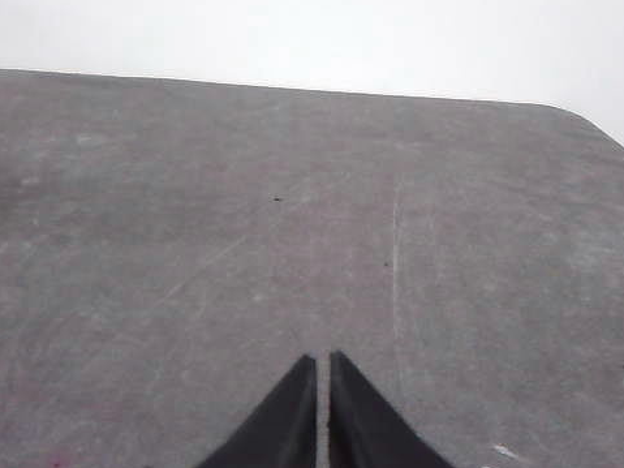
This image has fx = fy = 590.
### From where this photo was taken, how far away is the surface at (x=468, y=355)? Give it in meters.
0.320 m

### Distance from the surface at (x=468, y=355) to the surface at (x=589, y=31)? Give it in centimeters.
52.0 cm

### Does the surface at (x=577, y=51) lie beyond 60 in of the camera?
nope

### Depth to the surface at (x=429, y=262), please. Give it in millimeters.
398 mm

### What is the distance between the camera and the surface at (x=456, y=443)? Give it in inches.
10.5 in

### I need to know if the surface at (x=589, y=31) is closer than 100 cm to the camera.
yep

